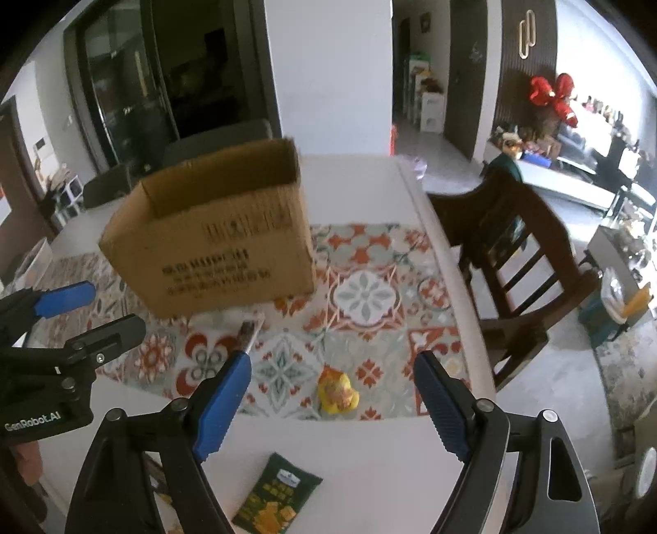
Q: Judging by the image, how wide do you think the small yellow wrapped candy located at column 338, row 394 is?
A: 3.6 centimetres
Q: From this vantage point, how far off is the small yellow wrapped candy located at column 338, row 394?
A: 21.4 centimetres
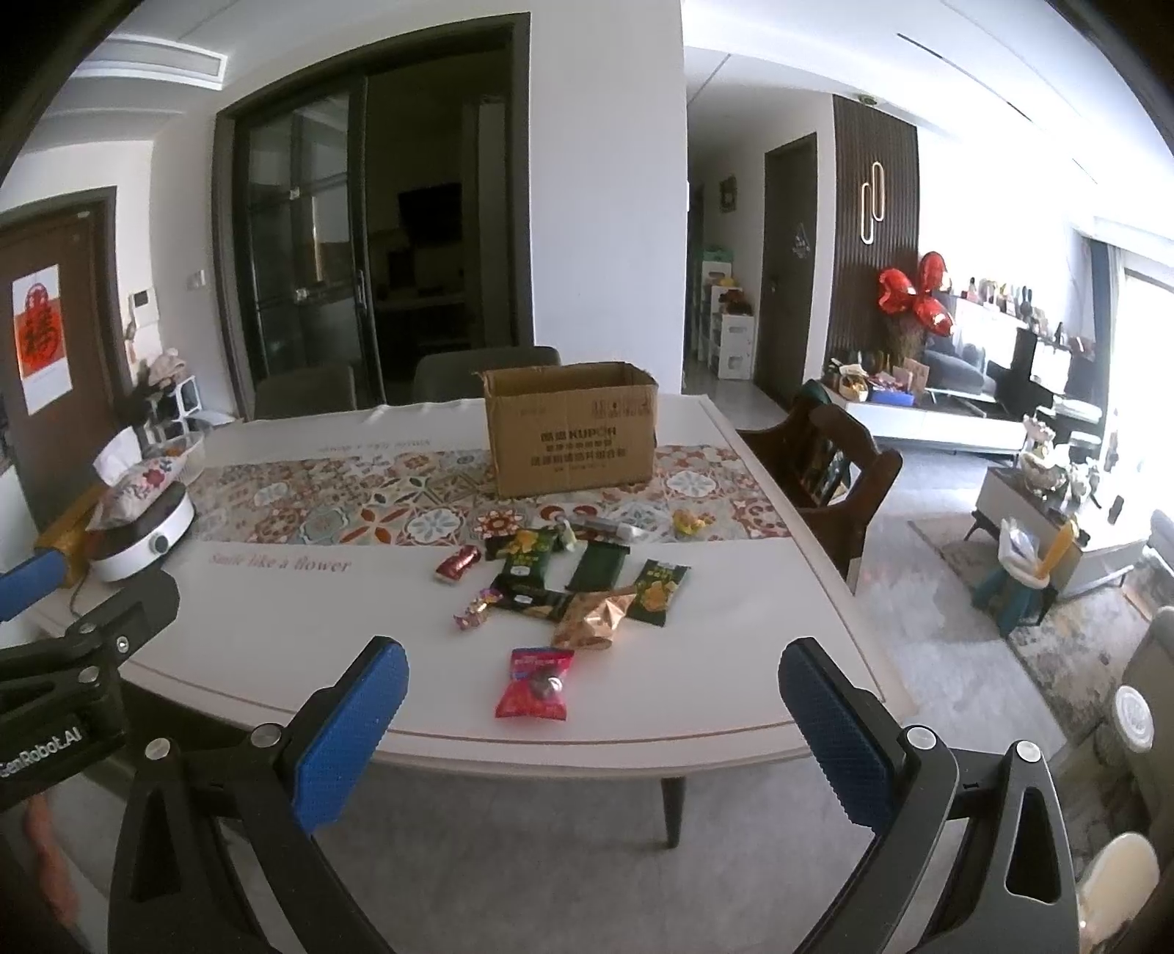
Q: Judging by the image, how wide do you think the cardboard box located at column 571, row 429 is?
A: 22.9 centimetres
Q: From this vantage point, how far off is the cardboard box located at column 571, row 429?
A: 59.2 centimetres
